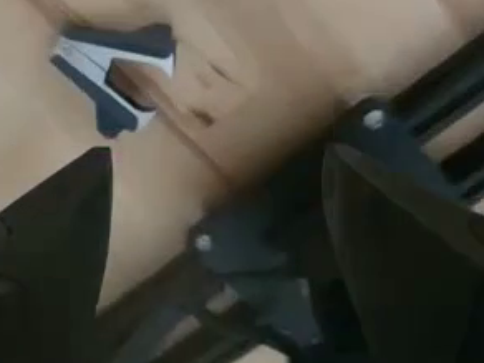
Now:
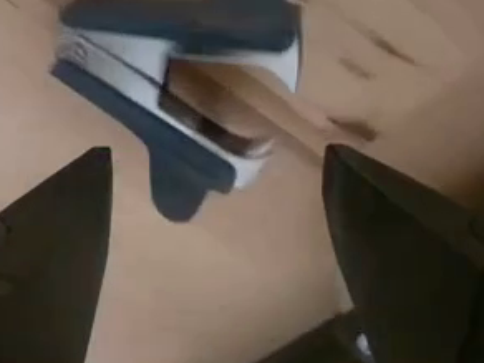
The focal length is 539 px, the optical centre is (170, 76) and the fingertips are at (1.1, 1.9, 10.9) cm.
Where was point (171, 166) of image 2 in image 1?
[107, 114]
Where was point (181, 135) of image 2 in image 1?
[113, 99]
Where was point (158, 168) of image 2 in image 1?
[100, 114]
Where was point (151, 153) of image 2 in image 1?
[97, 106]
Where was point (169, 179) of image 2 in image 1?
[105, 120]
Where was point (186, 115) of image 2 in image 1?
[117, 91]
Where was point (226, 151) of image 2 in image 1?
[134, 109]
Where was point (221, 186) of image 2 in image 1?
[130, 127]
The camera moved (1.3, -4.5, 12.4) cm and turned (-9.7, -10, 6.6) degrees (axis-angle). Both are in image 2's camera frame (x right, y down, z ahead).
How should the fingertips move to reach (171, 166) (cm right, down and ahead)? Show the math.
Match in image 1: (107, 114)
Lens distortion: small
Without the rotation = (107, 114) rotated by (9.7, 10, -6.6) degrees = (201, 24)
Disparity in y = 24 - 166 = -142 px
Pixels from centre = 24 - 76 = -52 px
Depth = (focal length * move down - pixels from centre * move ahead) / disparity = (539 * (-4.5) - (-52) * 12.4) / (-142) = (-2425.5 - (-644.8)) / (-142) = -1780.7 / (-142) = 12.5 cm
Right of the camera = (x - centre x) * depth / focal length = (171 - 170) * 12.5 / 539 = 0.0 cm
Down from the camera = (y - centre y) * depth / focal length = (166 - 76) * 12.5 / 539 = 2.1 cm
From the fingertips = (right, down, depth) - fingertips = (0.0, 2.1, 12.5) - (1.1, 1.9, 10.9) = (-1.1, 0.2, 1.6) cm
Between the fingers? maybe
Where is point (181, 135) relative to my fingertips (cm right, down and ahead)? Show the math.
Match in image 1: (113, 99)
Lens distortion: small
Without the rotation = (113, 99) rotated by (9.7, 10, -6.6) degrees = (205, 8)
Disparity in y = 8 - 135 = -127 px
Pixels from centre = 8 - 76 = -68 px
Depth = (focal length * move down - pixels from centre * move ahead) / disparity = (539 * (-4.5) - (-68) * 12.4) / (-127) = (-2425.5 - (-843.2)) / (-127) = -1582.3 / (-127) = 12.5 cm
Right of the camera = (x - centre x) * depth / focal length = (181 - 170) * 12.5 / 539 = 0.3 cm
Down from the camera = (y - centre y) * depth / focal length = (135 - 76) * 12.5 / 539 = 1.4 cm
From the fingertips = (right, down, depth) - fingertips = (0.3, 1.4, 12.5) - (1.1, 1.9, 10.9) = (-0.8, -0.5, 1.6) cm
Between the fingers? no
